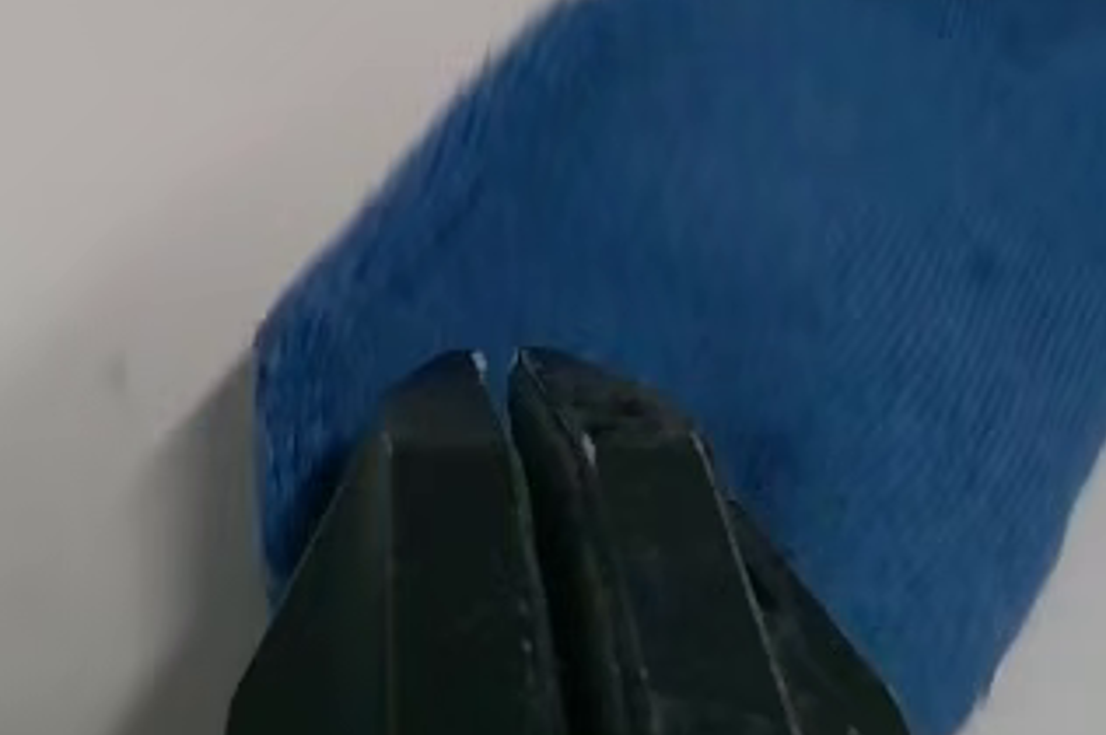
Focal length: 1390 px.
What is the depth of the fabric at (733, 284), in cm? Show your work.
True span ≈ 7.0 cm
Edges: (464, 94), (1065, 518)
Span in the image = √((1065 - 464)² + (518 - 94)²) = 736 px
Distance from the camera = focal length × true span / span in the image = 1390 × 7.0 / 736 = 13.2 cm
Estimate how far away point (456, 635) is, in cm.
6.3
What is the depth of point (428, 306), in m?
0.12
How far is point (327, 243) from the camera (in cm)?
12.6
